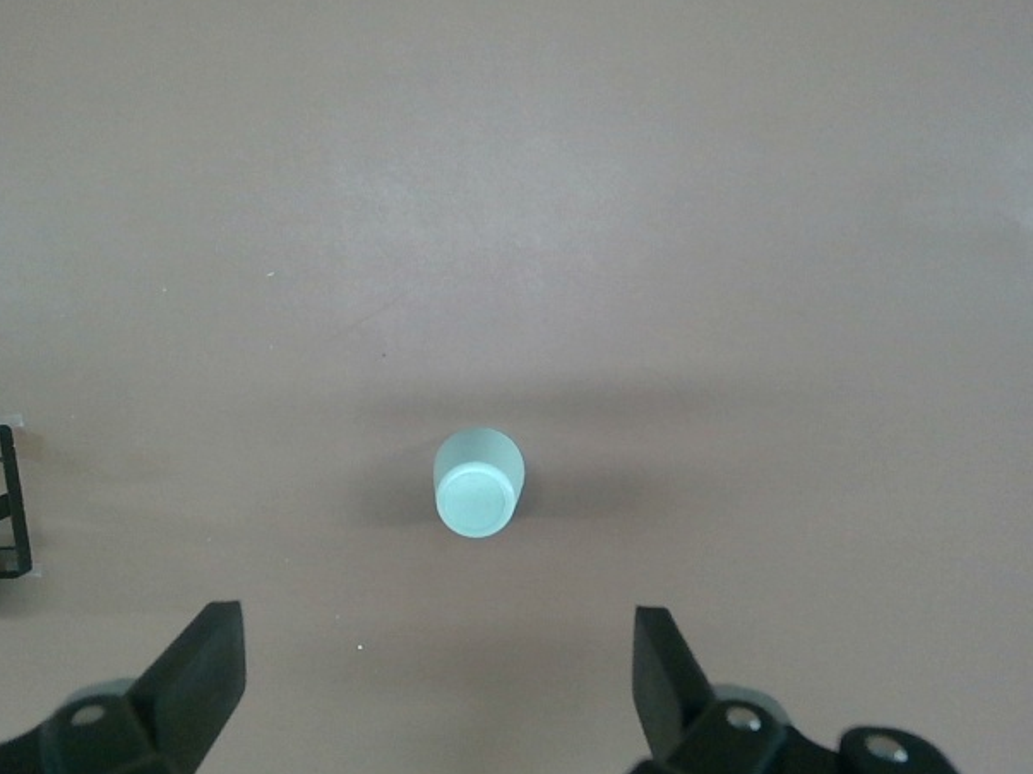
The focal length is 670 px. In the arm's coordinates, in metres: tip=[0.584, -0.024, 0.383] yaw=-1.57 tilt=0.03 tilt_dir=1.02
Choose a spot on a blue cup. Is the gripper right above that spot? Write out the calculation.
Blue cup: pixel (478, 471)
Going straight down, the gripper lands at: (483, 406)
Error right in the image ≈ -0.001 m
Error up in the image ≈ -0.034 m
Image right, in the arm's axes = (cos(yaw), sin(yaw)) = (cos(-1.57), sin(-1.57)) = (0.001, -1.000)
Image up, in the arm's axes = (-sin(yaw), cos(yaw)) = (1.000, 0.001)
Move = error right × image right + error up × image up = -0.001 × (0.001, -1.000) + (-0.034) × (1.000, 0.001) = (-0.034, 0.001) m
New position = tip + move = (0.584, -0.024) + (-0.034, 0.001) = (0.550, -0.023) m
Distance to move = √((-0.034)² + 0.001²) = 0.034 m
Lined up (within 0.02 m)? 0.034 ≥ 0.02, so no
